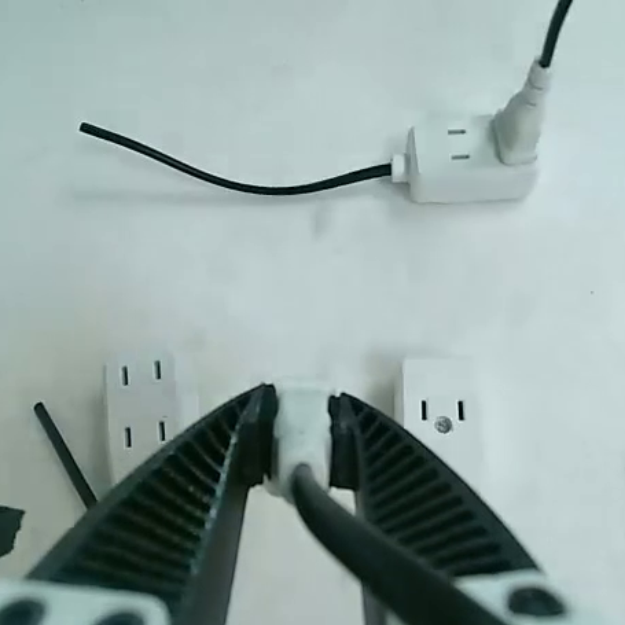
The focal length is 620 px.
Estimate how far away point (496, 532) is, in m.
0.090
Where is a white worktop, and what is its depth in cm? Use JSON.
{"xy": [14, 276], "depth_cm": 27.1}
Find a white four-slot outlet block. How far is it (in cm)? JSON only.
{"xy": [140, 408], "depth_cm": 21.7}
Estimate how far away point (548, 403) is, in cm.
22.3
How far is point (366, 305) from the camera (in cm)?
24.4
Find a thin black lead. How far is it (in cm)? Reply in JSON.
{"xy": [274, 191], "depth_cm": 26.5}
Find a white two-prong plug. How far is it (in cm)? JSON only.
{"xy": [300, 432], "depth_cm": 12.2}
